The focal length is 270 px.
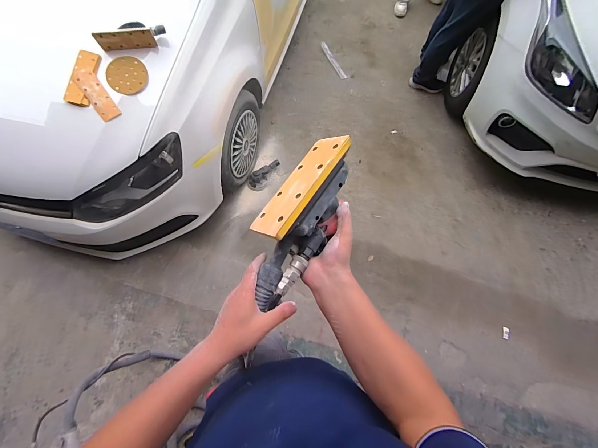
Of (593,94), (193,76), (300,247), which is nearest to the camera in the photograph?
(300,247)

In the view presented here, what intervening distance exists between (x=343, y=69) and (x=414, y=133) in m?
0.87

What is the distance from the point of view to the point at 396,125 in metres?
2.12

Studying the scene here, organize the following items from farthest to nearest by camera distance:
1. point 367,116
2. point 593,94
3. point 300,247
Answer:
point 367,116 > point 593,94 > point 300,247

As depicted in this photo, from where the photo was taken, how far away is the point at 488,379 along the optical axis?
1.37 metres

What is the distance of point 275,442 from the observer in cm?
27.3

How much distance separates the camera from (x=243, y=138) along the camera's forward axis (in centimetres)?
163.3

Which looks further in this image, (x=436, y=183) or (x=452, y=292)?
(x=436, y=183)

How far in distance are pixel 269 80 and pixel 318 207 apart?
1.72m

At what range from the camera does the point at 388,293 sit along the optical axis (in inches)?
64.55

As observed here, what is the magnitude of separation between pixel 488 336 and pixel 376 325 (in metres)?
1.54

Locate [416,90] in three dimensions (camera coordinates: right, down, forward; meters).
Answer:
(0.953, -1.082, 2.217)

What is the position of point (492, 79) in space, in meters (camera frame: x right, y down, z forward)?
(1.148, -0.856, 1.620)

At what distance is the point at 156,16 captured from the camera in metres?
1.23

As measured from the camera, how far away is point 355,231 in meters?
1.90

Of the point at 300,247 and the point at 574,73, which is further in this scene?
the point at 574,73

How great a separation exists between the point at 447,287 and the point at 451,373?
1.620 ft

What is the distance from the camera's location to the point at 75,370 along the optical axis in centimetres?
138.1

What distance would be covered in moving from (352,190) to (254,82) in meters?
0.95

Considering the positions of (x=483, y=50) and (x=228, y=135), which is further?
(x=483, y=50)

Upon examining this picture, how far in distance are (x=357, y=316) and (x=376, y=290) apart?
4.430 feet

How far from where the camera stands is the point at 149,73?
1.06 metres

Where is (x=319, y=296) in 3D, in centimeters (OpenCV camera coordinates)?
(3.1, 10.7, 40.3)
